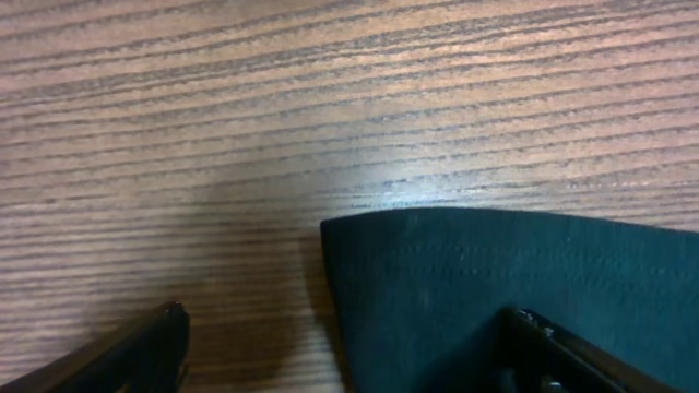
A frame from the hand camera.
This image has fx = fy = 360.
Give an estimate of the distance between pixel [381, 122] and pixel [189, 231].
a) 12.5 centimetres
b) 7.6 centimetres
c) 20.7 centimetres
b
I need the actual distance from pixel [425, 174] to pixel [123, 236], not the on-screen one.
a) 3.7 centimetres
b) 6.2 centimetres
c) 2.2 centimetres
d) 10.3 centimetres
d
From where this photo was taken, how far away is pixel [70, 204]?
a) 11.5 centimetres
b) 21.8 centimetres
a
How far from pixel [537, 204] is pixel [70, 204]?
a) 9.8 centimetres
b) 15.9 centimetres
b
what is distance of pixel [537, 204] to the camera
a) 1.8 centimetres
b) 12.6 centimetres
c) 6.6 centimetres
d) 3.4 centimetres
b
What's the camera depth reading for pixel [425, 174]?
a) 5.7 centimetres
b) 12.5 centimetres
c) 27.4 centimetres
b
